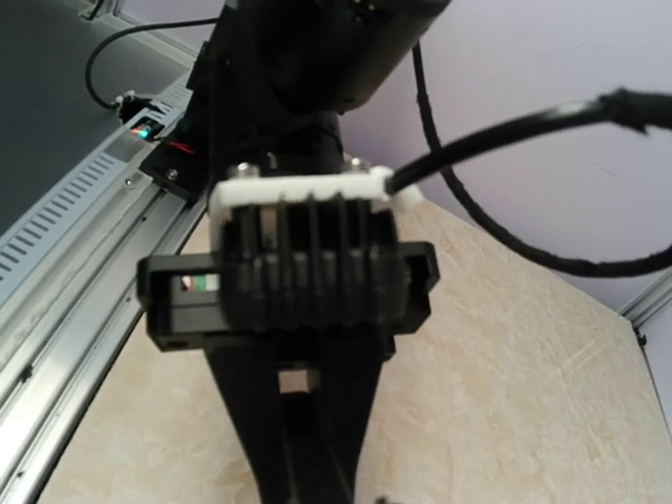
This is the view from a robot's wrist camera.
### The surface at [185, 444] or the surface at [208, 272], which one's closer?
The surface at [208, 272] is in front.

### Estimate the distance between the camera and the surface at [172, 50].
That's 28.8 inches.

### In this photo, does the surface at [504, 59] lie less than 20 inches from the point the shot was taken from? Yes or no?
no

### The surface at [607, 200] vs the surface at [333, 82]: is the first one farther from the camera? Yes or no?
yes

### Can you tell if the surface at [502, 473] is more than 9 inches away from the camera? Yes or no?
yes

